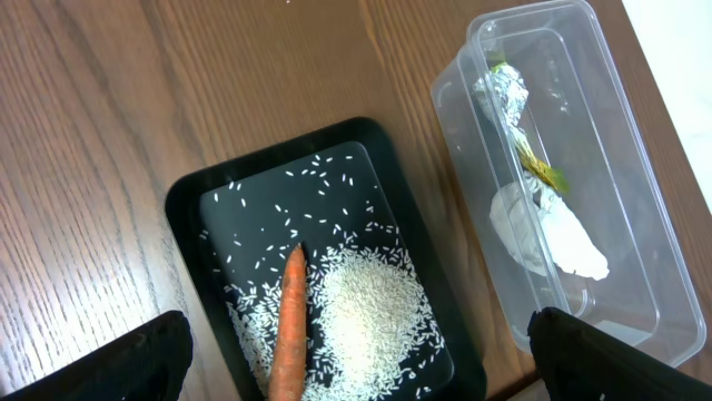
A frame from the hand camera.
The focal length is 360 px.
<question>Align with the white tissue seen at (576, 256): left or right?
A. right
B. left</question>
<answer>A. right</answer>
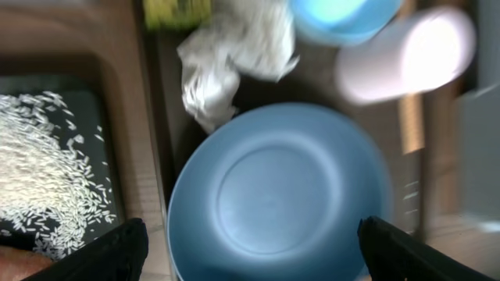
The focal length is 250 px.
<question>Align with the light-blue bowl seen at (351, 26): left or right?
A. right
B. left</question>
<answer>A. right</answer>
